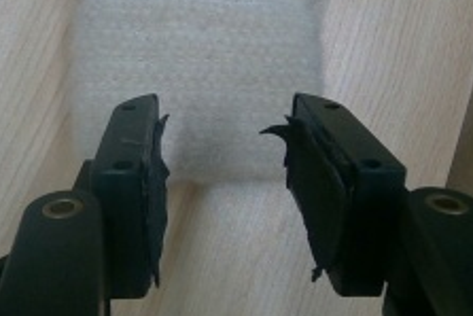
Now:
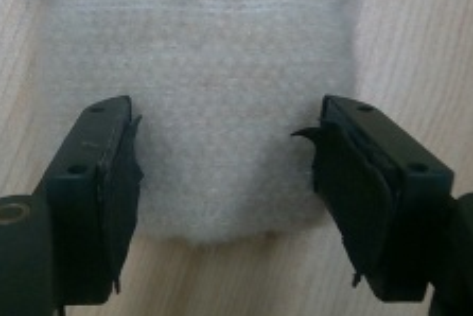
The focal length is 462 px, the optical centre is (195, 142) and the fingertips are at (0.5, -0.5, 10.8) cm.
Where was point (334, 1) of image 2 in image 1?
[306, 0]
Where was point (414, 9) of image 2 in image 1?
[366, 15]
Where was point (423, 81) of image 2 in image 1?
[372, 71]
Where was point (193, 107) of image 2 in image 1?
[199, 73]
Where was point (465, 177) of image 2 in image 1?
[405, 149]
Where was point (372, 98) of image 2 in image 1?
[334, 82]
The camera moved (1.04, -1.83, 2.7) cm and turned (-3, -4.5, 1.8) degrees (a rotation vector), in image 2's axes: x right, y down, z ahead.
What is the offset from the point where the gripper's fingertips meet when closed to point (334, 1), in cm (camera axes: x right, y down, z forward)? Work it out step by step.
Match in image 1: (306, 0)
Lens distortion: small
Without the rotation = (306, 0) rotated by (3, 4.5, -1.8) degrees = (342, -35)
Shift in y = -35 − 1 = -36 px
Pixels from centre = -35 − 142 = -177 px
Depth = (focal length × move down − pixels from centre × move ahead) ÷ shift = (462 × (-1.83) − (-177) × 2.7) ÷ (-36) = (-845.46 − (-477.9)) ÷ (-36) = -367.56 ÷ (-36) = 10.2 cm
Right of the camera = (x − centre x) × depth ÷ focal length = (334 − 195) × 10.2 ÷ 462 = 3.1 cm
Down from the camera = (y − centre y) × depth ÷ focal length = (1 − 142) × 10.2 ÷ 462 = -3.1 cm
From the fingertips = (right, down, depth) − fingertips = (3.1, -3.1, 10.2) − (0.5, -0.5, 10.8) = (2.6, -2.6, -0.6) cm
Between the fingers? no
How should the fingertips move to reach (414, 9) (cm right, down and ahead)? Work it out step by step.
Match in image 1: (366, 15)
Lens distortion: small
Without the rotation = (366, 15) rotated by (3, 4.5, -1.8) degrees = (407, -22)
Shift in y = -22 − 9 = -31 px
Pixels from centre = -22 − 142 = -164 px
Depth = (focal length × move down − pixels from centre × move ahead) ÷ shift = (462 × (-1.83) − (-164) × 2.7) ÷ (-31) = (-845.46 − (-442.8)) ÷ (-31) = -402.66 ÷ (-31) = 13.0 cm
Right of the camera = (x − centre x) × depth ÷ focal length = (414 − 195) × 13.0 ÷ 462 = 6.2 cm
Down from the camera = (y − centre y) × depth ÷ focal length = (9 − 142) × 13.0 ÷ 462 = -3.7 cm
From the fingertips = (right, down, depth) − fingertips = (6.2, -3.7, 13.0) − (0.5, -0.5, 10.8) = (5.7, -3.2, 2.2) cm
Between the fingers? no
